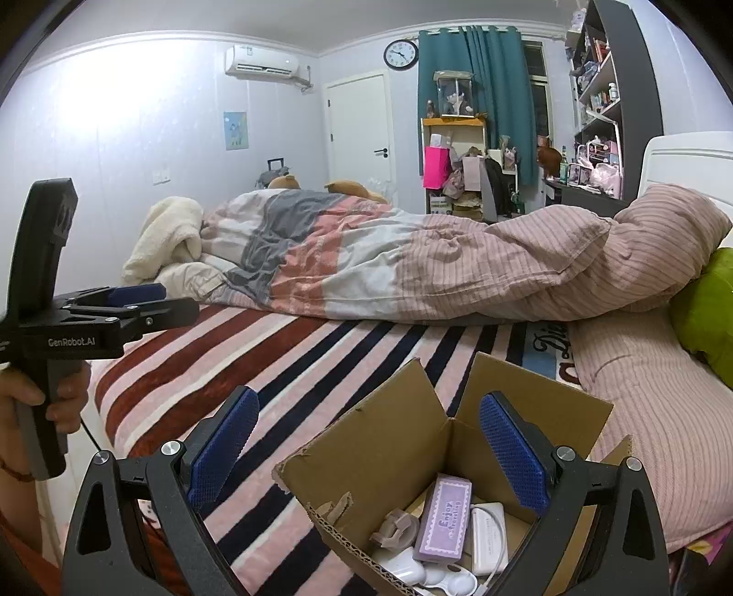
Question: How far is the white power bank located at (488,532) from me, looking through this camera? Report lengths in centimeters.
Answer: 19.2 centimeters

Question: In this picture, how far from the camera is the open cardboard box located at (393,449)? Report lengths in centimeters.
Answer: 19.8 centimeters

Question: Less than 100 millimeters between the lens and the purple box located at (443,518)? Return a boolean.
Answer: false

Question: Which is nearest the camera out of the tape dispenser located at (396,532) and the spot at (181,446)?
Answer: the spot at (181,446)

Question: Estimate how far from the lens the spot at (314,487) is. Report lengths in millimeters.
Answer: 154 millimeters

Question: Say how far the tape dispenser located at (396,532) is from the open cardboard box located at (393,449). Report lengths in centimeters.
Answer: 8.7 centimeters

